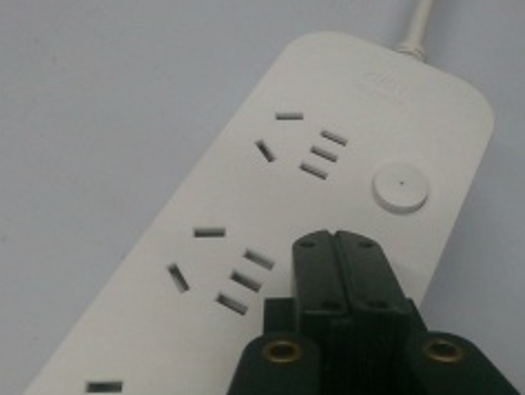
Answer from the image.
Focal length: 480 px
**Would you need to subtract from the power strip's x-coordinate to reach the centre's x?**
yes

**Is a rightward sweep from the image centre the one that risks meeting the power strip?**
yes

